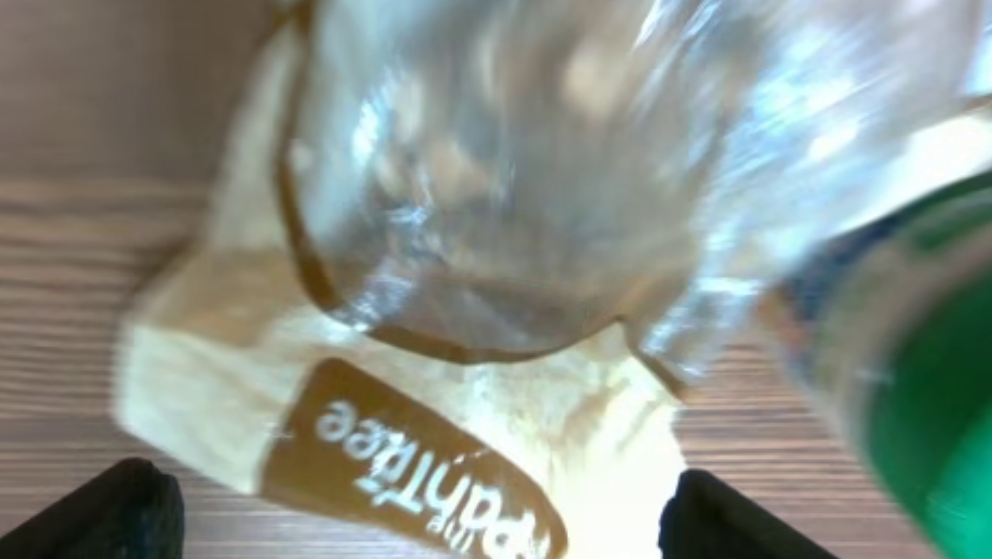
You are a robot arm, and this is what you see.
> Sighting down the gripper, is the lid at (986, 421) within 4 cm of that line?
Nope
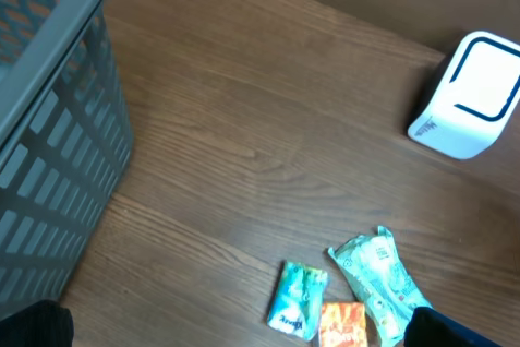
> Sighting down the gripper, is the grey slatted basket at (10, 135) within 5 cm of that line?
Nope
